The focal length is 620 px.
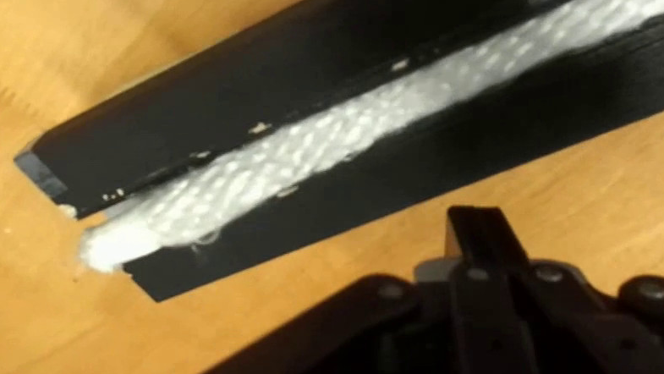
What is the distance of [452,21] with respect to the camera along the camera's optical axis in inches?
6.08

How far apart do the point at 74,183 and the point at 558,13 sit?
148mm

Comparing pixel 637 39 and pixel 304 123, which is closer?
pixel 637 39

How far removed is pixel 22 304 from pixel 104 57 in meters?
0.15

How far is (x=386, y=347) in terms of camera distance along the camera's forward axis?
116mm

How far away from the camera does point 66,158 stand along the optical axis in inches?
7.49

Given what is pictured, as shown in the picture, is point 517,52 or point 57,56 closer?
point 517,52

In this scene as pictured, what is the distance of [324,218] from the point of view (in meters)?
0.19

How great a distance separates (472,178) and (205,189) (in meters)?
0.08

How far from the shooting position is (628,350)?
93mm

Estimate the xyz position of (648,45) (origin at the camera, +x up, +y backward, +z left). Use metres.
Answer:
(0.036, -0.152, -0.080)

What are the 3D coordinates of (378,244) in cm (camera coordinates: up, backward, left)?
(-2.5, -27.2, -2.1)

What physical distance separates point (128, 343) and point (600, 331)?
10.85 inches

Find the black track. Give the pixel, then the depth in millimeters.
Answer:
(332,63), 164 millimeters

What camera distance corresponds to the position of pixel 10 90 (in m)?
0.24

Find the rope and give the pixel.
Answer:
(414, 96)

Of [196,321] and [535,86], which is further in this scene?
[196,321]

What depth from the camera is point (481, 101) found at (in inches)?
6.51

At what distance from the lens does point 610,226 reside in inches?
10.04
